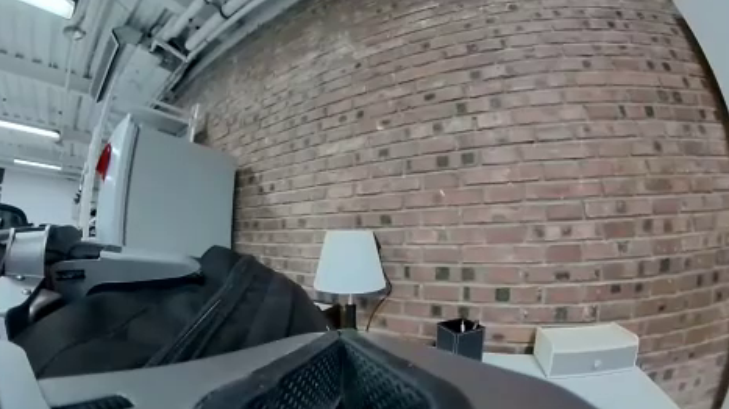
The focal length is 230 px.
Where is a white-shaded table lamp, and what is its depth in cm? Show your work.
Pixel: (350, 269)
Opposite edges: (316, 278), (384, 278)
Apparent size = 384 - 316 = 68 px
True size ≈ 19.7 cm
Depth = focal length × true size / apparent size = 230 × 19.7 / 68 = 66.6 cm
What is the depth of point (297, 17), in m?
1.16
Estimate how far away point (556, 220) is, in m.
0.53
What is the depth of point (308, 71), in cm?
105.1
